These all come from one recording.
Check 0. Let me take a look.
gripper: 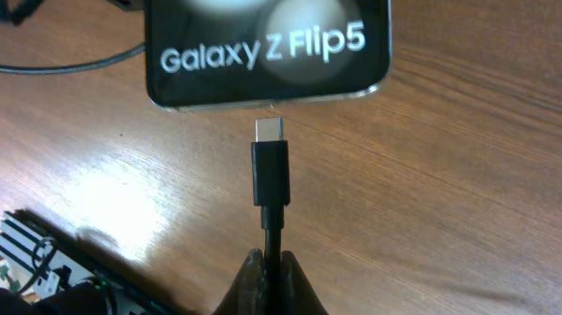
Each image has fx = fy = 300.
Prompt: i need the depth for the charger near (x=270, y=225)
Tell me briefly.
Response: Around 8.9 cm.

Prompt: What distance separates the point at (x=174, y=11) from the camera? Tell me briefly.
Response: Approximately 8.9 cm.

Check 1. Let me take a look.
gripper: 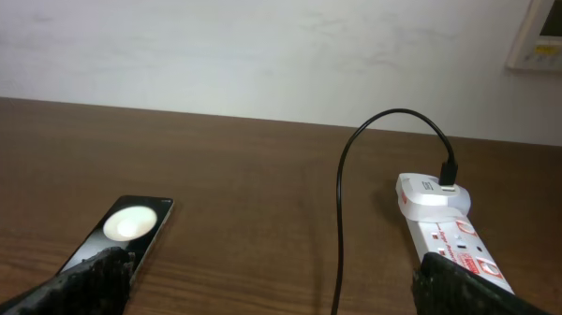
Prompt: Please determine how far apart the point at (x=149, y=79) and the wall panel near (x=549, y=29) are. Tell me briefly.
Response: Around 72.0 cm.

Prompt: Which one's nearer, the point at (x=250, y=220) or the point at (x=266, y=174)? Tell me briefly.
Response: That's the point at (x=250, y=220).

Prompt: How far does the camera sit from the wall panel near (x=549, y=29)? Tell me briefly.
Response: About 49.8 cm from the camera.

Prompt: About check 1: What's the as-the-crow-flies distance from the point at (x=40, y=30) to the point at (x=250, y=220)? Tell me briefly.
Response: Somewhere around 59.7 cm.

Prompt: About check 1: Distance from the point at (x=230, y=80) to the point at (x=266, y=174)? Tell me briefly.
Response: 24.7 cm or so.

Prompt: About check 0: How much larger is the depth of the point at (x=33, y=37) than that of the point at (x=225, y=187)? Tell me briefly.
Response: It's 9.3 cm deeper.

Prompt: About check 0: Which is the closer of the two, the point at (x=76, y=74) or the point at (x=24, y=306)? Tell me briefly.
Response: Looks like the point at (x=24, y=306).

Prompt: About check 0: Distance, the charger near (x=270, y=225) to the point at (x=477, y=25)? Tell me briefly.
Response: The distance is about 29.2 cm.

